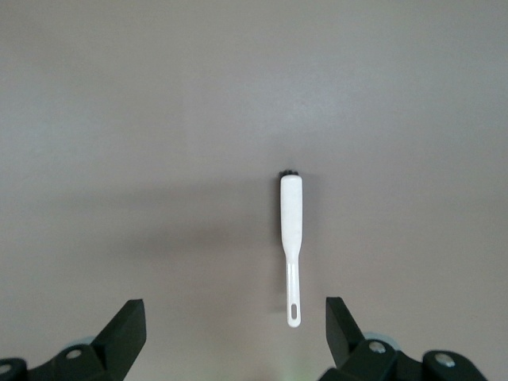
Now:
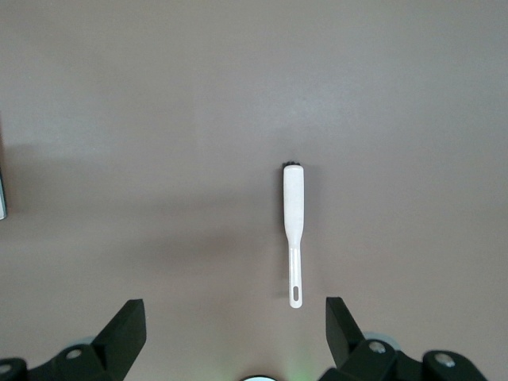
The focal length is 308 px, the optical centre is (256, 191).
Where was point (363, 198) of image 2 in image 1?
[365, 209]
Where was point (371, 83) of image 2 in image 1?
[374, 86]
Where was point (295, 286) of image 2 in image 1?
[293, 304]
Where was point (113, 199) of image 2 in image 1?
[98, 211]
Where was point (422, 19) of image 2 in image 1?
[429, 17]
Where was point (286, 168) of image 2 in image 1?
[283, 178]
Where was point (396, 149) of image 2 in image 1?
[400, 157]
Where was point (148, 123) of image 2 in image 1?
[134, 129]
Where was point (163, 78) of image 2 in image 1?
[149, 81]
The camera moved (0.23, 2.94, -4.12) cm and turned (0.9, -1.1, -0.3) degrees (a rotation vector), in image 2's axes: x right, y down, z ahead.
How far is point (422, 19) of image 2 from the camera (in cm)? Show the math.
Match in image 1: (429, 17)
Lens distortion: small
With the camera's turn undone = (429, 17) rotated by (-0.9, 1.1, 0.3) degrees = (436, 22)
Disparity in x = 436 - 422 = 14 px
Pixels from centre = 436 - 256 = 180 px
Depth = (focal length * move right - pixels from centre * move ahead) / disparity = (308 * 0.23 - 180 * (-4.12)) / 14 = (70.84 - (-741.6)) / 14 = 812.44 / 14 = 58.0 cm
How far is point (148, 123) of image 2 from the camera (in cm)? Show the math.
Match in image 1: (134, 129)
Lens distortion: small
With the camera's turn undone = (134, 129) rotated by (-0.9, 1.1, 0.3) degrees = (141, 134)
Disparity in y = 134 - 123 = 11 px
Pixels from centre = 134 - 191 = -57 px
Depth = (focal length * move down - pixels from centre * move ahead) / disparity = (308 * 2.94 - (-57) * (-4.12)) / 11 = (905.52 - 234.84) / 11 = 670.68 / 11 = 61.0 cm
